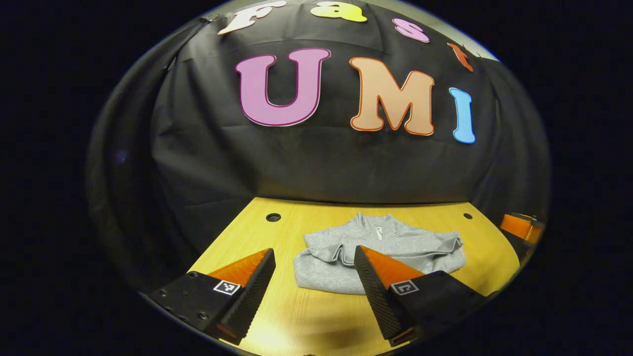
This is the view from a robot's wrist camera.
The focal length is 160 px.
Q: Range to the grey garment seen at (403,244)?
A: around 0.362 m
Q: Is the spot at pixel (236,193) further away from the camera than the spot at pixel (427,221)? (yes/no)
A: yes
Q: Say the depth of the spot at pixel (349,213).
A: around 0.538 m
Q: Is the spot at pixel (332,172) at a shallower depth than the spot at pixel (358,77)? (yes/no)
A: no
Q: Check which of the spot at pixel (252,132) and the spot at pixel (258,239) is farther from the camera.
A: the spot at pixel (252,132)
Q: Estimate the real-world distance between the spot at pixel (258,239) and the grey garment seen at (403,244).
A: around 0.413 m
